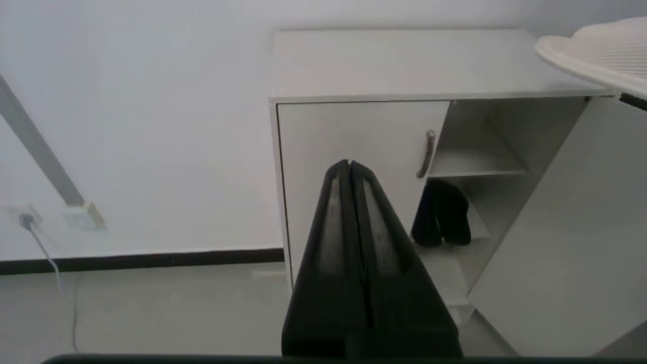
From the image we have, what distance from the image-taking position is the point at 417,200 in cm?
64.4

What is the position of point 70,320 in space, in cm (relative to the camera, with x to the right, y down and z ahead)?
(-82.6, 44.3, 107.3)

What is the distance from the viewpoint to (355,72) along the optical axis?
20.33 inches

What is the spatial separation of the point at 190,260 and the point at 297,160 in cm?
84.8

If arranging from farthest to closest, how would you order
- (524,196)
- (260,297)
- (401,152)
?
(260,297)
(524,196)
(401,152)

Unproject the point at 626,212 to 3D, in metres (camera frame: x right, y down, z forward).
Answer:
(0.524, 0.047, 0.556)

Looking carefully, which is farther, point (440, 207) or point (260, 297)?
point (260, 297)

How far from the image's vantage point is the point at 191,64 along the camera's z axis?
73.2 cm

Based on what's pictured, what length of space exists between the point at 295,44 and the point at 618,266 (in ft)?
2.36

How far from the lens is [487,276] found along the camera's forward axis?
0.88 metres

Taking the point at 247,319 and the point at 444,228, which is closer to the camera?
the point at 444,228

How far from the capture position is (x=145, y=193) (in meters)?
0.97

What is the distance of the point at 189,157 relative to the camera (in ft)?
2.95

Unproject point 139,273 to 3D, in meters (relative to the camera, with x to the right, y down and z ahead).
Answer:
(-0.662, 0.320, 1.189)

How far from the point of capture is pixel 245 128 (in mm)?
855

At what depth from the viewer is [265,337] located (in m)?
1.06

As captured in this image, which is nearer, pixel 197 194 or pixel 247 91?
pixel 247 91

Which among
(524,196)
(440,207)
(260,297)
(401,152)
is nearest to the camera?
(401,152)

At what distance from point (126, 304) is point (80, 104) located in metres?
0.69

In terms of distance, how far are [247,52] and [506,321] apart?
0.95m

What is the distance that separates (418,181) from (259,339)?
768 mm

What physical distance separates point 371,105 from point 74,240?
1121 millimetres

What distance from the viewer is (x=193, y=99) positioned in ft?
2.58
